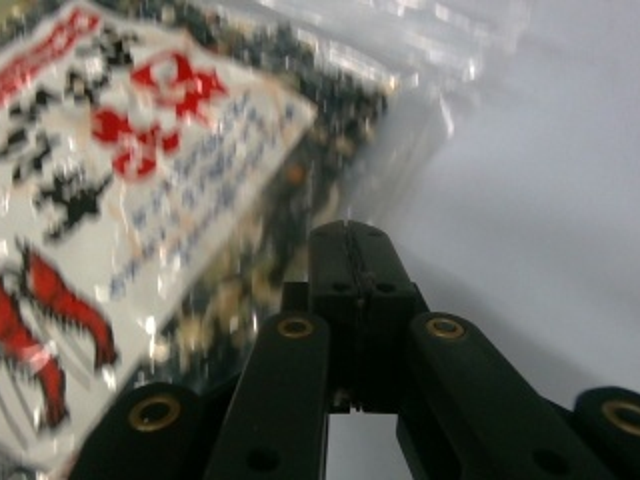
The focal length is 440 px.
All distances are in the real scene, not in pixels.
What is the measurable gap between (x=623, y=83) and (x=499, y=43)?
0.045 meters

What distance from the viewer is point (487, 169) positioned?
0.146 m

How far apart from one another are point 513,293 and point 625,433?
0.078 meters

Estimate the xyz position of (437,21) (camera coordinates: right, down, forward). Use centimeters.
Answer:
(4.6, -8.7, 17.4)

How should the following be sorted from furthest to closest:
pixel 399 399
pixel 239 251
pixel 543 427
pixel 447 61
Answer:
pixel 447 61 > pixel 239 251 > pixel 399 399 > pixel 543 427

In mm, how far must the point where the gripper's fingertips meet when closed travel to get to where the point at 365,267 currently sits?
30

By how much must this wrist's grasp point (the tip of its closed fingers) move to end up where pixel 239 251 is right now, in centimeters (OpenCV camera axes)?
(-2.6, -0.3, 0.3)

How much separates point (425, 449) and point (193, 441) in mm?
36

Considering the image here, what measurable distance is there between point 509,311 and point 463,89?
8.2 cm

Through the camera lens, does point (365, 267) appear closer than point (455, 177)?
Yes

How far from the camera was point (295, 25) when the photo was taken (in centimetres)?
17.6

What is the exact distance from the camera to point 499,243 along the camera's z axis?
136 millimetres

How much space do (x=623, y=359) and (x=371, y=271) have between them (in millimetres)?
87

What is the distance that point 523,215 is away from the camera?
0.457 ft

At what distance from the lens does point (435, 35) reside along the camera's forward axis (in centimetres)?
17.1

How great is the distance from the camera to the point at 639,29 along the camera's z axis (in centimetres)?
16.6

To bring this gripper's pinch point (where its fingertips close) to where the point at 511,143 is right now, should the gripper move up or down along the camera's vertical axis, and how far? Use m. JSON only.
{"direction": "up", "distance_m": 0.039}

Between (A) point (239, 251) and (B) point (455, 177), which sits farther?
(B) point (455, 177)

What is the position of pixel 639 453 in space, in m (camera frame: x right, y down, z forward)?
(0.038, 0.025, 0.053)

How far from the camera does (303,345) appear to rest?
67 millimetres

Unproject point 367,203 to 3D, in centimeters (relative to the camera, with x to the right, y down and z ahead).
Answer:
(1.5, -1.2, 14.3)

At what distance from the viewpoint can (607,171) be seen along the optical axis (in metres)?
0.144

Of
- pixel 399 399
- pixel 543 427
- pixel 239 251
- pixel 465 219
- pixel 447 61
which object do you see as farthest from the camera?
pixel 447 61

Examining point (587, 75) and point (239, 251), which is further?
point (587, 75)

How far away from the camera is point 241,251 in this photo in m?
0.116

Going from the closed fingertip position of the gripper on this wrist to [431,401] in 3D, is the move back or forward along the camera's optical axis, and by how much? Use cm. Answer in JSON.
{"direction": "back", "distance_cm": 5.0}

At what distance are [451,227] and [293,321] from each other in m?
0.083
